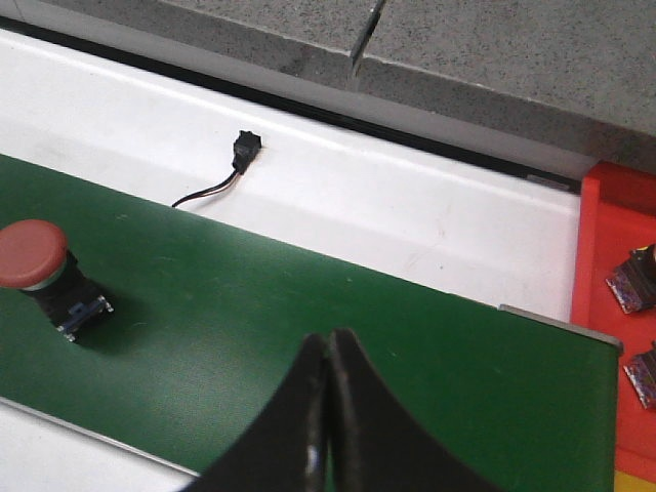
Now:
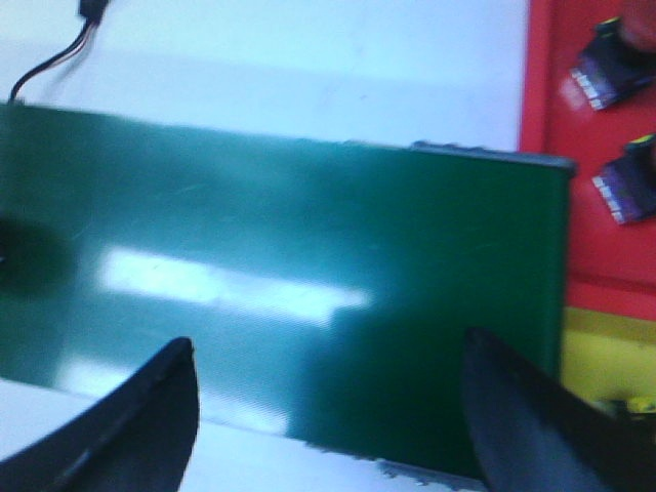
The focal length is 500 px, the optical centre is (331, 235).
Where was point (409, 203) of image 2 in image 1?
[496, 349]
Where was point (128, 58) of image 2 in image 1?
[261, 202]
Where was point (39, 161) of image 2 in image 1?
[209, 260]
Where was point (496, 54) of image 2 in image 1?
[547, 257]
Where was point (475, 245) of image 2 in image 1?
[547, 393]
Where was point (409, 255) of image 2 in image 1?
[495, 391]
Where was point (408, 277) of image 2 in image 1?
[493, 409]
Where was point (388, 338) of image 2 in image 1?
[475, 458]
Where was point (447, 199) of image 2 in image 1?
[526, 352]
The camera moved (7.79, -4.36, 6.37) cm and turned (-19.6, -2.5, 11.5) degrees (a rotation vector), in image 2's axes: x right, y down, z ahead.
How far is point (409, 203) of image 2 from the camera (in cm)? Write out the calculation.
Match in image 1: (496, 349)
Lens distortion: small
Without the rotation = (496, 349) rotated by (19.6, 2.5, -11.5) degrees = (522, 140)
Parallax in x = 522 - 409 = 113 px
Pixels from centre = 522 - 331 = 191 px
Depth = (focal length * move right - pixels from centre * move ahead) / parallax = (500 * 7.79 - 191 * 6.37) / 113 = (3895 - 1216.67) / 113 = 2678.33 / 113 = 23.7 cm
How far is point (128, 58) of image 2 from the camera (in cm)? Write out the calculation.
Match in image 1: (261, 202)
Lens distortion: small
Without the rotation = (261, 202) rotated by (19.6, 2.5, -11.5) degrees = (255, 35)
Parallax in x = 255 - 128 = 127 px
Pixels from centre = 255 - 331 = -76 px
Depth = (focal length * move right - pixels from centre * move ahead) / parallax = (500 * 7.79 - (-76) * 6.37) / 127 = (3895 - (-484.12)) / 127 = 4379.12 / 127 = 34.5 cm
